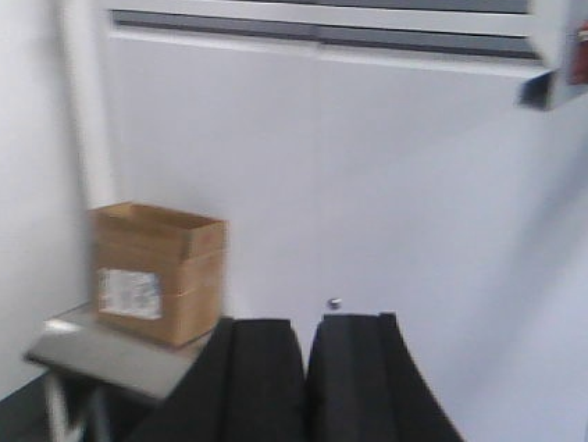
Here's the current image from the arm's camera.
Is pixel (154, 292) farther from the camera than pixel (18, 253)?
no
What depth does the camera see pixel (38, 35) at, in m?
about 1.34 m
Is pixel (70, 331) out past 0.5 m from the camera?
yes
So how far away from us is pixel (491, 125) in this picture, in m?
about 0.86 m
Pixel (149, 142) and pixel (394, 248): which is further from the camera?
pixel (149, 142)
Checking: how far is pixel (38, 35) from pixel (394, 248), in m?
about 0.83 m
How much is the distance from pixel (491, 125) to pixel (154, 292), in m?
about 0.62 m
